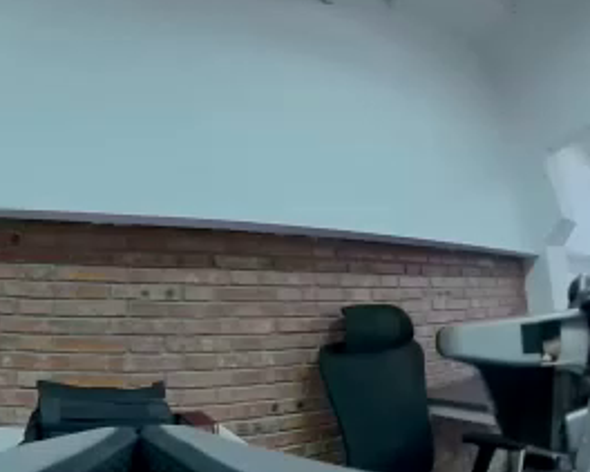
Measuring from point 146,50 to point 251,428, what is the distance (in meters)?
1.399

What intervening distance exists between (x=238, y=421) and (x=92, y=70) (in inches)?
51.49

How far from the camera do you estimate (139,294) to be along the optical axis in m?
0.987

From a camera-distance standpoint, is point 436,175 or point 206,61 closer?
point 206,61

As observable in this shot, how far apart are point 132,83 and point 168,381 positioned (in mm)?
1010

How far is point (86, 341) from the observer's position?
2.785 feet

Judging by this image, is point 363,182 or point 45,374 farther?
point 363,182

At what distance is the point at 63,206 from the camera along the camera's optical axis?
2.602 ft

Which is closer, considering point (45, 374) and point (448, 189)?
point (45, 374)

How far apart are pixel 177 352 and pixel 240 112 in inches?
34.15

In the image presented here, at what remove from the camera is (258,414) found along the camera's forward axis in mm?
1111

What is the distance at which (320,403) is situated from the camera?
49.85 inches

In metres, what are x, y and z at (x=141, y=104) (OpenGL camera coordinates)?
(-0.467, 0.452, -1.004)

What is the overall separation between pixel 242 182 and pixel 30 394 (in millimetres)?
974

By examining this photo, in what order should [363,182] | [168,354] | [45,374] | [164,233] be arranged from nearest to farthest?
[45,374] < [168,354] < [164,233] < [363,182]

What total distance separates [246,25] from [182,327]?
125.5 centimetres

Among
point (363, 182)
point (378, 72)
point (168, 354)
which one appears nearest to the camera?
point (168, 354)

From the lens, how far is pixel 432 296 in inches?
70.31

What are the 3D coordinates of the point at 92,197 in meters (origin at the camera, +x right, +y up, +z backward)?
(-0.564, 0.123, -0.847)

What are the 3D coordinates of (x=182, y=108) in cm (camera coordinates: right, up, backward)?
(-35.2, 44.2, -108.0)

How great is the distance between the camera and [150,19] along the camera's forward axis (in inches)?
43.81

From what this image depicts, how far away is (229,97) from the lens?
119.8cm

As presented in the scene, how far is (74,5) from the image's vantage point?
3.142 feet
